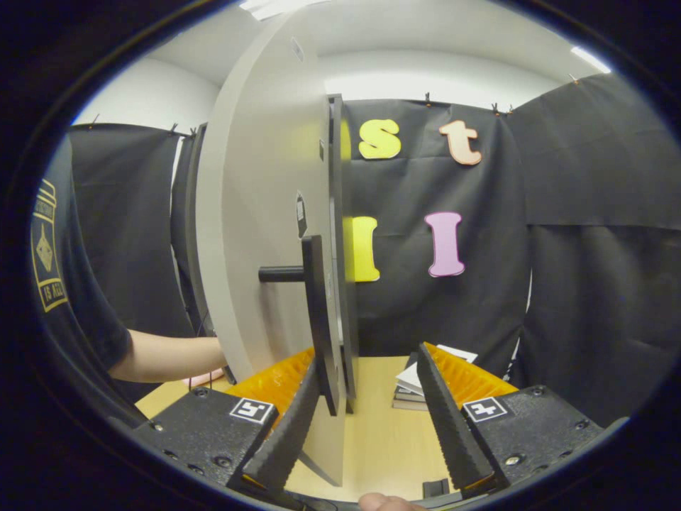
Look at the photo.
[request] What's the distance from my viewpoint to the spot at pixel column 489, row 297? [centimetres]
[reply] approx. 80.6 centimetres
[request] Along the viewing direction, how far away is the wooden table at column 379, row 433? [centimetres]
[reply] approx. 42.2 centimetres
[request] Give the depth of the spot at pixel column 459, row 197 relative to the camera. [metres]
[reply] approx. 0.775 metres
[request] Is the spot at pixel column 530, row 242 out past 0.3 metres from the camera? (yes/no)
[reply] yes
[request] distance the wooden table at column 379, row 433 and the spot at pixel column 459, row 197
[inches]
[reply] approx. 37.4 inches
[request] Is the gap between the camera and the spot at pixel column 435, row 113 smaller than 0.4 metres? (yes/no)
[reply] no
